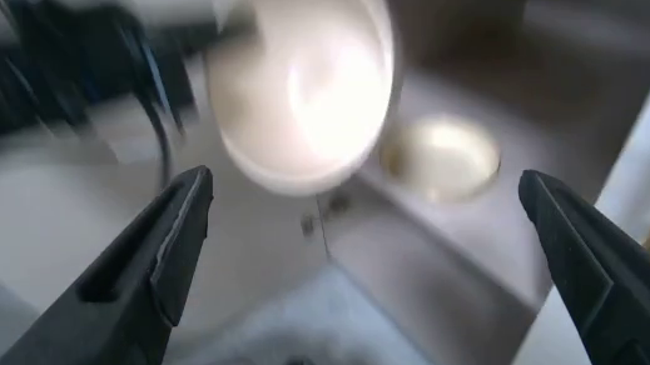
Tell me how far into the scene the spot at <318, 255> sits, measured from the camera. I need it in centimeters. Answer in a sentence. The spot at <318, 255> lies at roughly 74.2 cm from the camera.
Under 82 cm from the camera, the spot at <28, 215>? yes
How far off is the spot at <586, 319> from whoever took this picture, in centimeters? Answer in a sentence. Looking through the camera, the spot at <586, 319> is about 8.5 cm away.
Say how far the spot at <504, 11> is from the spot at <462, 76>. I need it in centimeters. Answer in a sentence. The spot at <504, 11> and the spot at <462, 76> sit about 18.5 cm from each other.
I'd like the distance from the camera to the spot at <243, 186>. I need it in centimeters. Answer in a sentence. The spot at <243, 186> has a depth from the camera of 57.6 cm.
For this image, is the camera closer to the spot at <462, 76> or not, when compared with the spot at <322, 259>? yes
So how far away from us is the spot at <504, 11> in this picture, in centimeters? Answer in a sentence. The z-distance from the camera to the spot at <504, 11> is 69.5 cm.
